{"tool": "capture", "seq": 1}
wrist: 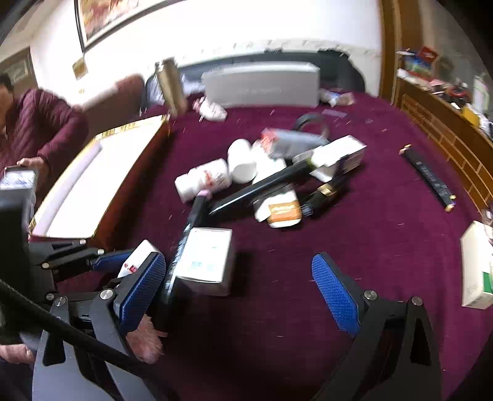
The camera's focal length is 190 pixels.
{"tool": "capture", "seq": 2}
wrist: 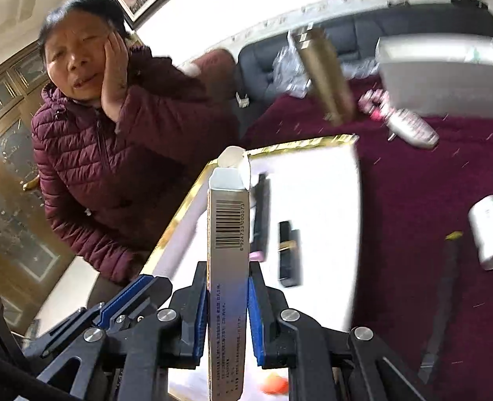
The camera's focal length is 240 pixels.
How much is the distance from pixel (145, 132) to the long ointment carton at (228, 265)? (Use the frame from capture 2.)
~32.0 cm
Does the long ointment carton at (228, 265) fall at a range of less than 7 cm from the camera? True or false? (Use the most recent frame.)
false
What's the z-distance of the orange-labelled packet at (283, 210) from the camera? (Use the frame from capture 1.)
The orange-labelled packet at (283, 210) sits about 17.8 cm away.
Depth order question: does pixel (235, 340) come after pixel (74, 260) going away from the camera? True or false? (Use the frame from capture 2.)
false
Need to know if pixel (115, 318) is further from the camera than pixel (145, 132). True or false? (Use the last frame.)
false
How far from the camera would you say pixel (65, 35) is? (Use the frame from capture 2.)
Approximately 23.6 cm.
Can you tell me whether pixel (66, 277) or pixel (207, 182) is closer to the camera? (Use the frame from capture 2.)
Pixel (207, 182) sits closer.
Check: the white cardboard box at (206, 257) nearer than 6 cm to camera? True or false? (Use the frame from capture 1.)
false
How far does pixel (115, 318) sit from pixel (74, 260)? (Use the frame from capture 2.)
286.6 cm or so.
